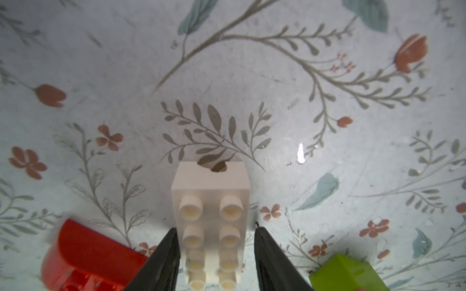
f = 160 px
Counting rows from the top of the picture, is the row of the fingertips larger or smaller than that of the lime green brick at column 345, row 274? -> Smaller.
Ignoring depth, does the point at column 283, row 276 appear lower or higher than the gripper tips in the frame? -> Lower.
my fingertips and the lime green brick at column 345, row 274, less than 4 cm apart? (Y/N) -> N.
